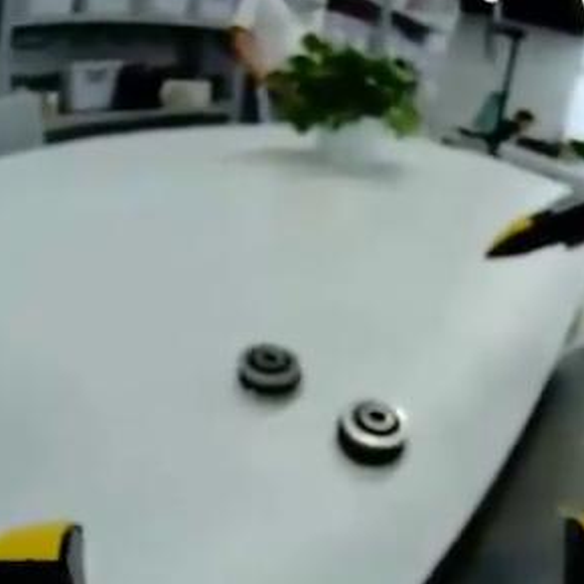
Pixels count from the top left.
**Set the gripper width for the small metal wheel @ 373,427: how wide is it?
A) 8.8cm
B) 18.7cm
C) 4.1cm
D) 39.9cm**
C)

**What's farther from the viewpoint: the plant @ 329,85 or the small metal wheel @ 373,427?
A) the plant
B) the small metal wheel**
A)

